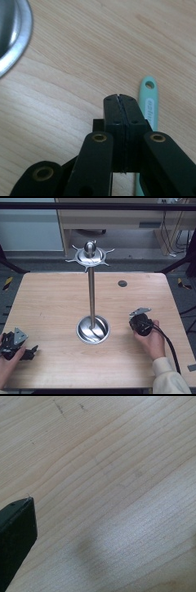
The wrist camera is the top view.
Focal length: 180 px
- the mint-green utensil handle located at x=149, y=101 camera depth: 14 cm
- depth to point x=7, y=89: 14 cm
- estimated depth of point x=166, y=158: 6 cm
